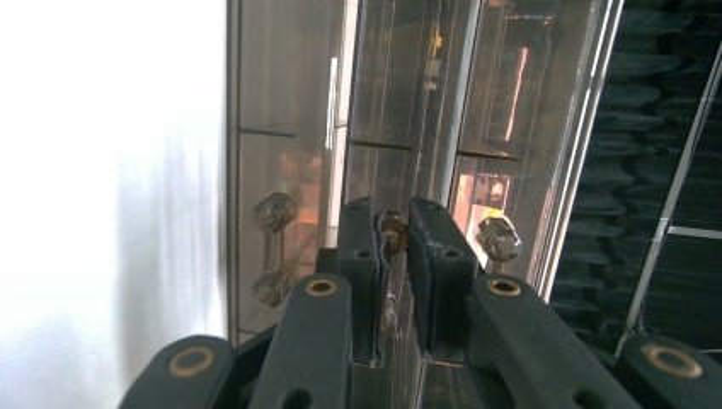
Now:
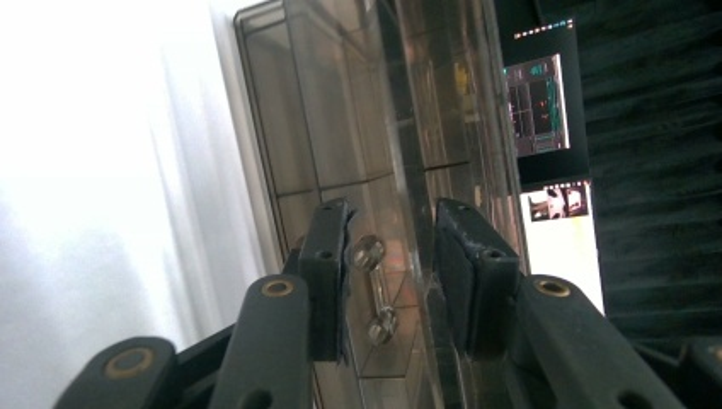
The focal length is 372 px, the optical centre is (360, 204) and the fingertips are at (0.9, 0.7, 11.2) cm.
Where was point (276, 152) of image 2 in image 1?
[248, 84]
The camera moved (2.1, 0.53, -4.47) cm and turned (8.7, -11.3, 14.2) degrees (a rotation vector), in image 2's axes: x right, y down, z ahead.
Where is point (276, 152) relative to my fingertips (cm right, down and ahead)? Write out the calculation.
Match in image 1: (248, 84)
Lens distortion: small
Corrected for the turn = (248, 84) rotated by (-8.7, 11.3, -14.2) degrees = (309, 167)
Parallax in x = 309 - 276 = 33 px
Pixels from centre = 309 - 360 = -51 px
Depth = (focal length × move right - pixels from centre × move ahead) / parallax = (372 × 2.1 - (-51) × (-4.47)) / 33 = (781.2 - 227.97) / 33 = 553.23 / 33 = 16.8 cm
Right of the camera = (x - centre x) × depth / focal length = (276 - 360) × 16.8 / 372 = -3.8 cm
Down from the camera = (y - centre y) × depth / focal length = (152 - 204) × 16.8 / 372 = -2.3 cm
From the fingertips = (right, down, depth) - fingertips = (-3.8, -2.3, 16.8) - (0.9, 0.7, 11.2) = (-4.7, -3.0, 5.6) cm
Between the fingers? no
